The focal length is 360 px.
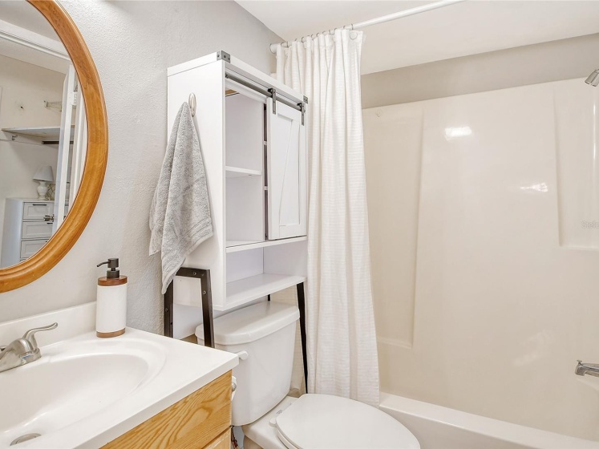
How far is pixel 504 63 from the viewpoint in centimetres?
213

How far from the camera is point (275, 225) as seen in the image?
1.48m

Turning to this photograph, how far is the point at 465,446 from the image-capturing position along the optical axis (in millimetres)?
1457

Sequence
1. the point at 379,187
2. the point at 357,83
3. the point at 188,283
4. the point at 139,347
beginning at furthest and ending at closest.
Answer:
the point at 379,187 → the point at 357,83 → the point at 188,283 → the point at 139,347

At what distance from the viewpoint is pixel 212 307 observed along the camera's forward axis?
3.91ft

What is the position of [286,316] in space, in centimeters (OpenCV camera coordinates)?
(-5, 38, 150)

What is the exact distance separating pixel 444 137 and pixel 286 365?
1.55m

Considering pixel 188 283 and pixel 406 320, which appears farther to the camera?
pixel 406 320

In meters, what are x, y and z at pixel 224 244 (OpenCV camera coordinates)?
(-0.25, 0.07, 1.19)

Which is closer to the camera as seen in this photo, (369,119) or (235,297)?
(235,297)

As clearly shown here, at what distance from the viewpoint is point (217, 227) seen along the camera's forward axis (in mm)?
1187

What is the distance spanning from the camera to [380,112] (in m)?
2.29

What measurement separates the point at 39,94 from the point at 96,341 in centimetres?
68

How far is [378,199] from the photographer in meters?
2.31

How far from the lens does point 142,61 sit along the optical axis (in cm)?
120

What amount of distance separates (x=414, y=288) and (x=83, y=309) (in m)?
1.77

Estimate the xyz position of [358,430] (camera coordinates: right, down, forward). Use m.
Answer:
(0.21, 0.73, 1.28)

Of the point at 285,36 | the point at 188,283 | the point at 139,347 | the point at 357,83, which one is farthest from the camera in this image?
the point at 285,36

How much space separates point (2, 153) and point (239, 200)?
81 centimetres

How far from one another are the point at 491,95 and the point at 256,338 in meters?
1.81

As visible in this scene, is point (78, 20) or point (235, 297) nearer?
point (78, 20)

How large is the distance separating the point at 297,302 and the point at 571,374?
140 cm

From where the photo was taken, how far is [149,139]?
1.22 meters
